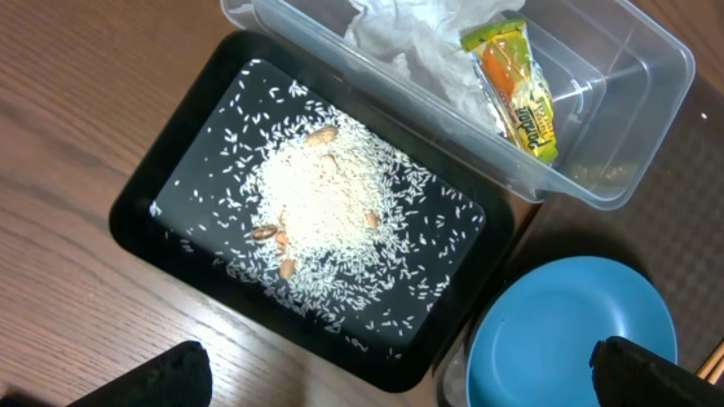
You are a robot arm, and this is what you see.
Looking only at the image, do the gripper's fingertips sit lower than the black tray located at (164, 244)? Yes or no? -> Yes
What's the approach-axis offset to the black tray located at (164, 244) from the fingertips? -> Around 0.223 metres
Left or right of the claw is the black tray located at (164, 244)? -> Left
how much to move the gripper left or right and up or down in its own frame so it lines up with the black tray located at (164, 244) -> Left 0.191 metres / down 0.100 metres
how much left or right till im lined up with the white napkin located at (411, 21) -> Right 0.010 metres
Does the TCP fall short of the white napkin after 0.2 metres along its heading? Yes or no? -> Yes
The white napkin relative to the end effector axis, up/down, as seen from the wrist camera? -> Up 0.064 metres
